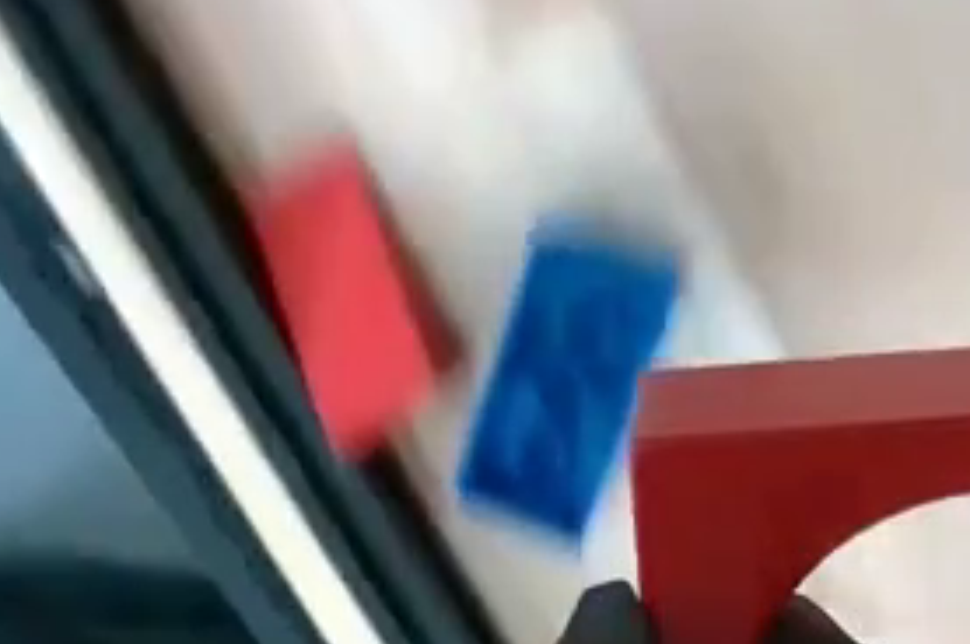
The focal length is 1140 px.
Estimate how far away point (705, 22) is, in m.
0.23
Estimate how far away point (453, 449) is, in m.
0.27
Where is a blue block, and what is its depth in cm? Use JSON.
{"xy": [593, 306], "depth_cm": 23.1}
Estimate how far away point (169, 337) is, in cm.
25.5
